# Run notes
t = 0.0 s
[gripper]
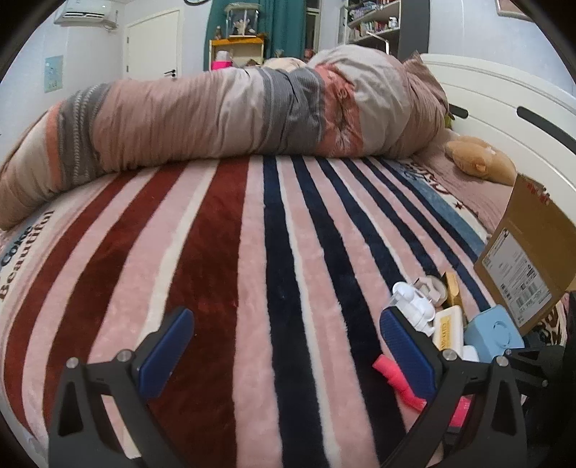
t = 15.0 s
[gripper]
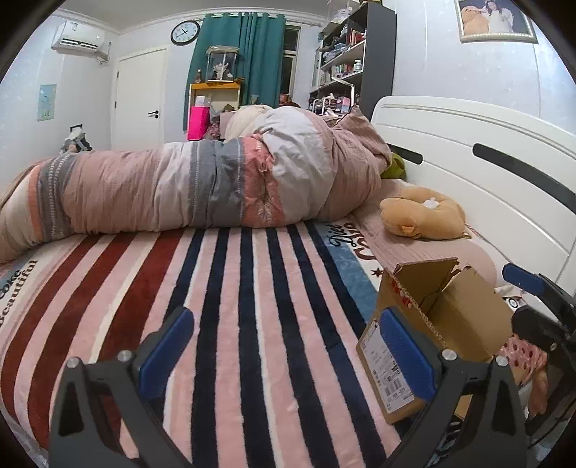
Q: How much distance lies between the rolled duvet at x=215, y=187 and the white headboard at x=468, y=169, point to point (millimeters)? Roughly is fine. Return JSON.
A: {"result_mm": 918}
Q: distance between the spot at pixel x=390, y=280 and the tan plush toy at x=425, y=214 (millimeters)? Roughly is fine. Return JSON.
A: {"result_mm": 401}
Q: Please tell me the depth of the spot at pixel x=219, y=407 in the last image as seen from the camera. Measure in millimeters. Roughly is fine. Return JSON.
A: {"result_mm": 224}
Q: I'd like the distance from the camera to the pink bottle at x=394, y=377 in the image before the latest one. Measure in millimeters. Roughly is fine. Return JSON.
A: {"result_mm": 145}
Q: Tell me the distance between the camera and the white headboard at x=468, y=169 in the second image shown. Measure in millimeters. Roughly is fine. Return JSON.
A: {"result_mm": 618}
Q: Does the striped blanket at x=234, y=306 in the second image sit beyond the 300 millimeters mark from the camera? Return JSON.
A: {"result": true}
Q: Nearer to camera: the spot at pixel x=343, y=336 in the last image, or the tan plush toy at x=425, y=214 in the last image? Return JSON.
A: {"result": "spot at pixel x=343, y=336 in the last image"}
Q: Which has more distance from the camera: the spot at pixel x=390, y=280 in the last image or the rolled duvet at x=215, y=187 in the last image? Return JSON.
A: {"result": "rolled duvet at x=215, y=187 in the last image"}
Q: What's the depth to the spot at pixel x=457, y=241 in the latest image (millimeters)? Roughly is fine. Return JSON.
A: {"result_mm": 499}
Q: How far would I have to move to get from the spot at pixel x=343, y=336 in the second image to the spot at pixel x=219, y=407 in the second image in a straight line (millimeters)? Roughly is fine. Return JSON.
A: {"result_mm": 236}
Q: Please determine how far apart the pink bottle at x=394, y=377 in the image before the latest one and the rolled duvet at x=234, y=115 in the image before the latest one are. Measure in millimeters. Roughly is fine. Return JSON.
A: {"result_mm": 527}
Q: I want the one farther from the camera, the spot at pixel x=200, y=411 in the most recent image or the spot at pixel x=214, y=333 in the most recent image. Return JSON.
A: {"result": "spot at pixel x=214, y=333 in the most recent image"}
